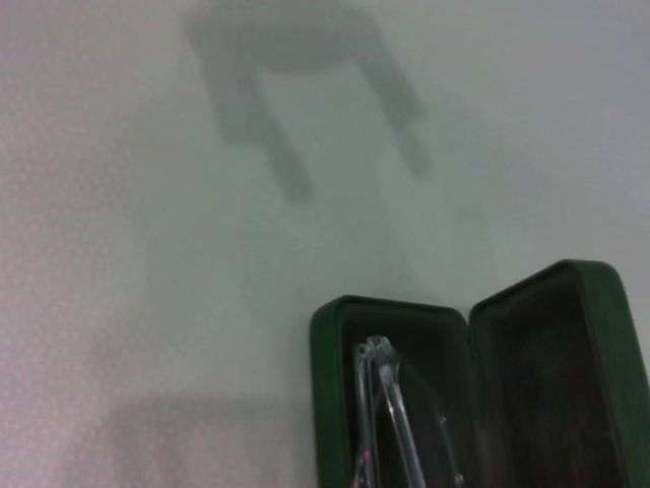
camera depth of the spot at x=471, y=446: 217 mm
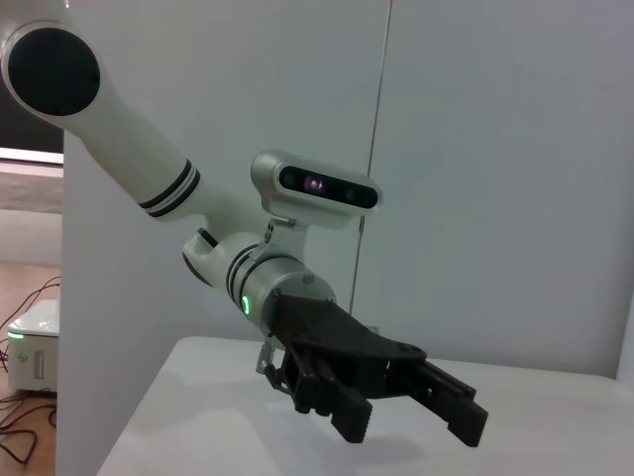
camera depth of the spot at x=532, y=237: 783 mm
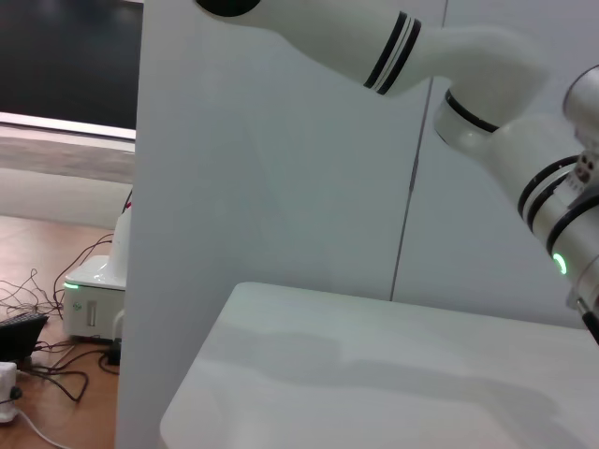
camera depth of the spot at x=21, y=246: 2770 mm
